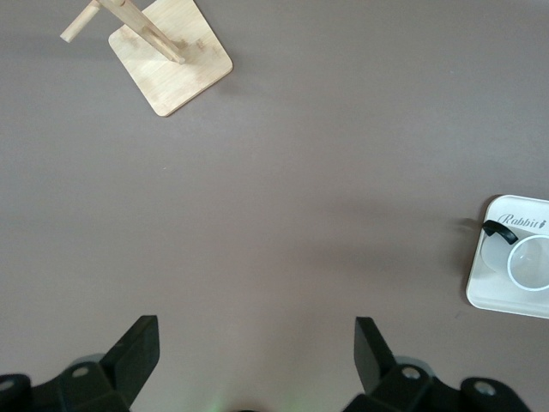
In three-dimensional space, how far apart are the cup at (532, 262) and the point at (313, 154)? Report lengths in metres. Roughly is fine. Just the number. 0.44
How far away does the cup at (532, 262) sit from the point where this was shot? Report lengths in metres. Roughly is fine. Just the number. 0.60
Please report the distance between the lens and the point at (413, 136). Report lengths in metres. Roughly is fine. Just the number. 0.59
